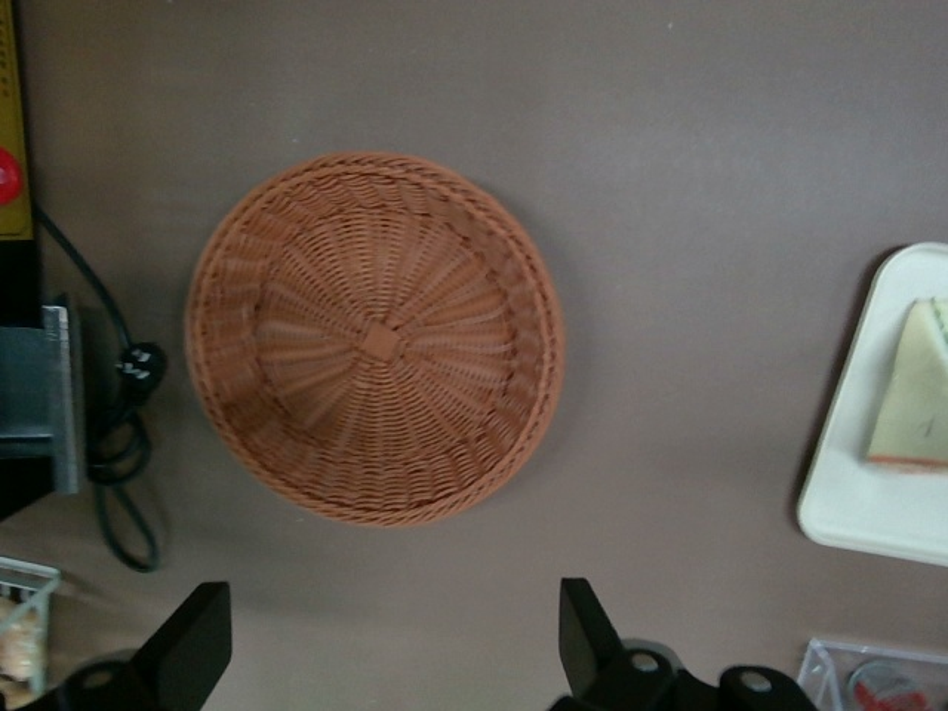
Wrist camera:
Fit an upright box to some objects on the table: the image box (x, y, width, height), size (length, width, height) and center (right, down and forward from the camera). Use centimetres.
1. brown wicker basket: [187, 153, 377, 373], [28.0, 27.5, 5.7], [-7.5, -1.0, 46.2] cm

